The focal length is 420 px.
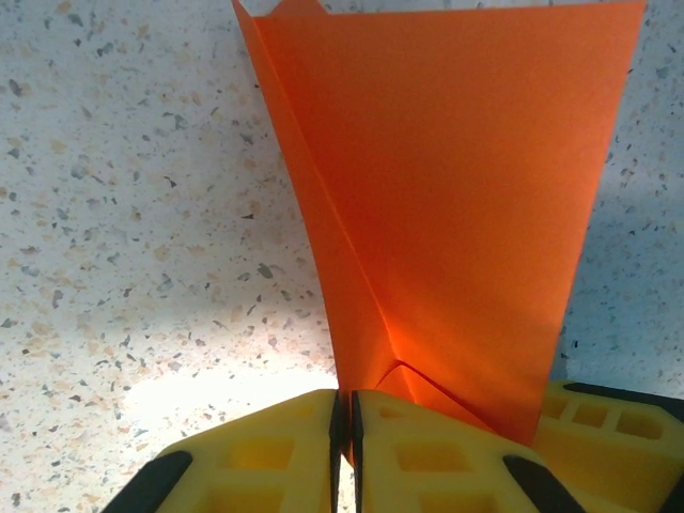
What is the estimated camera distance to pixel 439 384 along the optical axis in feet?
0.426

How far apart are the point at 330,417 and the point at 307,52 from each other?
0.281 ft

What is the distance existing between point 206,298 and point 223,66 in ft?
0.202

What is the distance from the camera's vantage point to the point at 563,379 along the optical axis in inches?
5.67

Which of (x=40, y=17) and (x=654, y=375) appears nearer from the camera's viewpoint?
(x=40, y=17)

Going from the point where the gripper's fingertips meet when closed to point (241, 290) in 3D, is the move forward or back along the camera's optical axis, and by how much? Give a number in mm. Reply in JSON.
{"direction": "forward", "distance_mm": 25}

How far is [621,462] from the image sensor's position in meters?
0.107

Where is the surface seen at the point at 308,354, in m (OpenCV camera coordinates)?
(-0.010, 0.030, 0.127)

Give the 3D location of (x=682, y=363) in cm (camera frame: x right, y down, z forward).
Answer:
(13.2, 4.2, 16.0)

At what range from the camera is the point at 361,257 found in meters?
0.122

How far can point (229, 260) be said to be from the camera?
11.6 centimetres

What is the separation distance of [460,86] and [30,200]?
11.0 cm

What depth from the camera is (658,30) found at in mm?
126

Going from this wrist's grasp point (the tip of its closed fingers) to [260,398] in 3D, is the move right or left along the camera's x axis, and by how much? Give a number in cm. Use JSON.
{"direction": "left", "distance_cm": 2.6}

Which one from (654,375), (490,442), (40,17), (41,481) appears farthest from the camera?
(654,375)

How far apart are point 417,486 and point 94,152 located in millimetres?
103

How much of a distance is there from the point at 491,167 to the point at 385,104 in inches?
1.25

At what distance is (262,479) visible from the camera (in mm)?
56

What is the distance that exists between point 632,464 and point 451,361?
50 mm

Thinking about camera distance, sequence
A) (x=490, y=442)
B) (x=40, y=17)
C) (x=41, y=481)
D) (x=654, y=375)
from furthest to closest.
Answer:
(x=654, y=375) > (x=41, y=481) > (x=40, y=17) > (x=490, y=442)

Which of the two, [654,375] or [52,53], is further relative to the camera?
[654,375]

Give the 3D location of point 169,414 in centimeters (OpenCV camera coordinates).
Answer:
(-5.1, 4.7, 12.2)

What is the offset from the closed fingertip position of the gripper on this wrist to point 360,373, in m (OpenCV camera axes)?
(0.004, -0.003, 0.017)

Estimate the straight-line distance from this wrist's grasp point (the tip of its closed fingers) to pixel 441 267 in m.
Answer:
0.049

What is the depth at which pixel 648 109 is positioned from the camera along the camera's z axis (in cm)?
13.2

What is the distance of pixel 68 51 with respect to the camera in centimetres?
9.7
